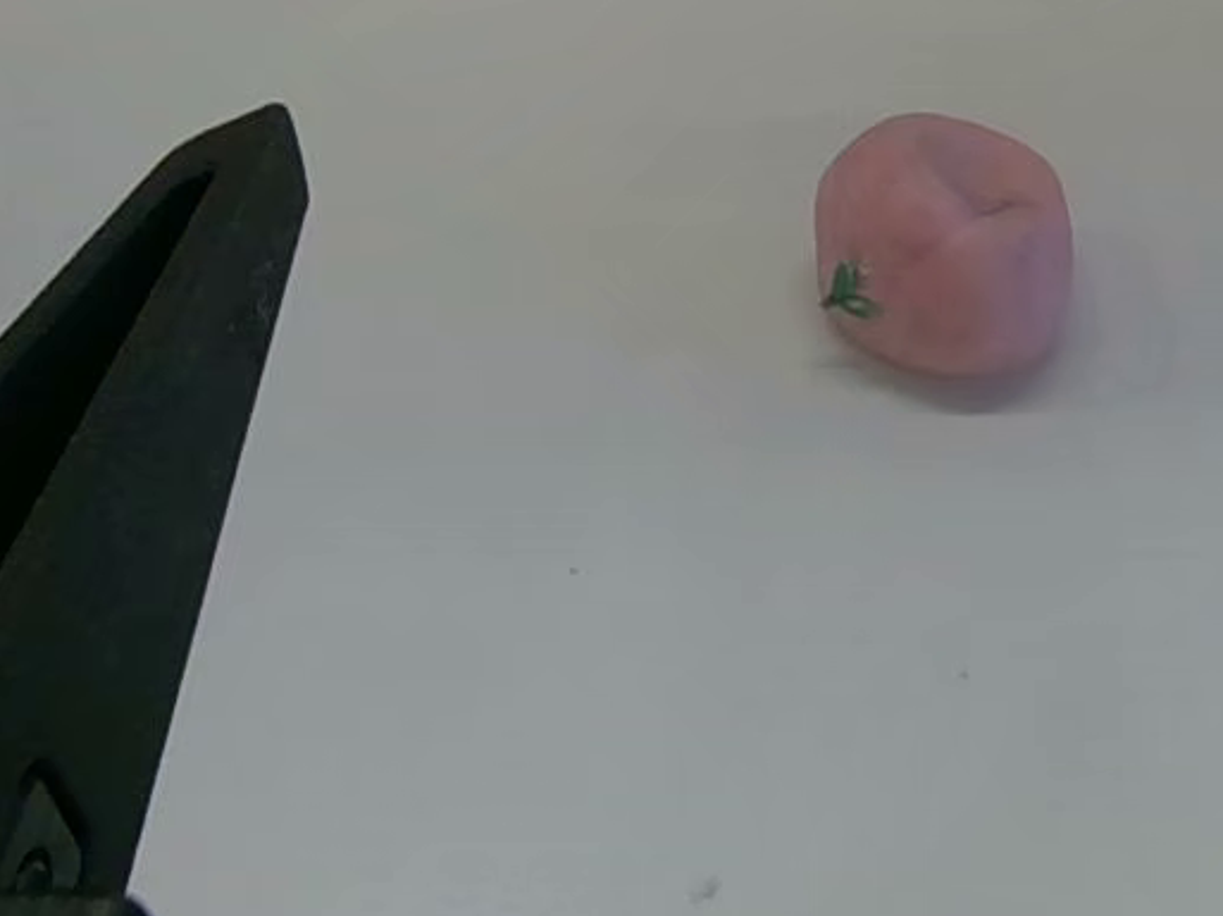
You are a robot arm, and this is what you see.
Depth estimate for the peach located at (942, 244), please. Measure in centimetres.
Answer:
Depth: 35 cm.
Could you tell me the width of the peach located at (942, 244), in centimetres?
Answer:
Somewhere near 6 cm.
